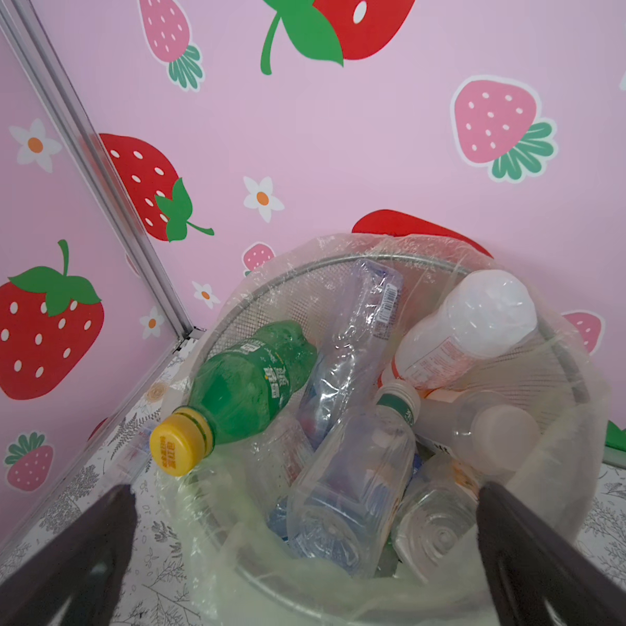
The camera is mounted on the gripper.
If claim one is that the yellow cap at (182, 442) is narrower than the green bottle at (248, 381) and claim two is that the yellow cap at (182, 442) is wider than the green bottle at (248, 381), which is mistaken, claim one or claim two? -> claim two
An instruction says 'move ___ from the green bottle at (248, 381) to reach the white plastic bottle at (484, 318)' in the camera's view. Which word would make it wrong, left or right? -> left
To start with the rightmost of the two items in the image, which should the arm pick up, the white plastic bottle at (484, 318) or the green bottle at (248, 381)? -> the white plastic bottle
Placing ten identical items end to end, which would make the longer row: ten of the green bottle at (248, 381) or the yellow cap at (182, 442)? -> the green bottle
